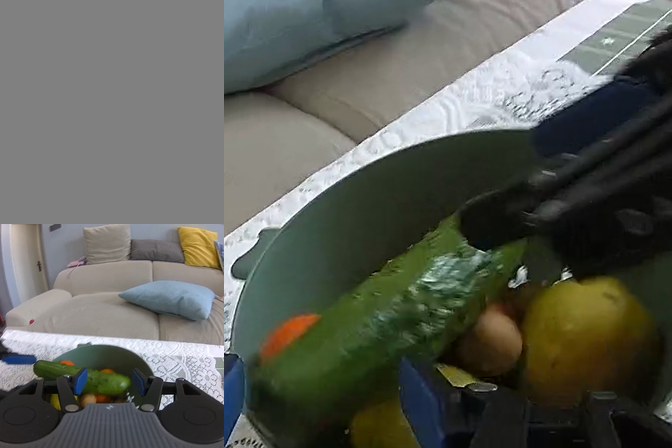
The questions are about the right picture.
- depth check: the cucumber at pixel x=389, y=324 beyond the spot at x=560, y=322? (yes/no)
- no
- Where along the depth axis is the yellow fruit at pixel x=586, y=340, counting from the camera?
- around 20.8 cm
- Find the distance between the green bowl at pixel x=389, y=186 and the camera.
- around 28.7 cm
